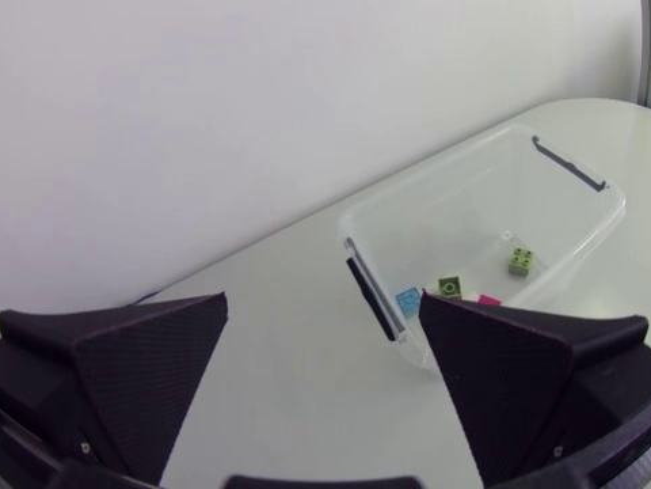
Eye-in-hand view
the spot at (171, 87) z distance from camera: 40 cm
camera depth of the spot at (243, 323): 50 cm
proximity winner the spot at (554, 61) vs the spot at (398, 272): The spot at (398, 272)
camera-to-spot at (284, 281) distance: 53 cm
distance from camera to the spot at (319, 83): 47 cm
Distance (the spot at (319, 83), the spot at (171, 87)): 25 cm
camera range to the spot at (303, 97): 48 cm
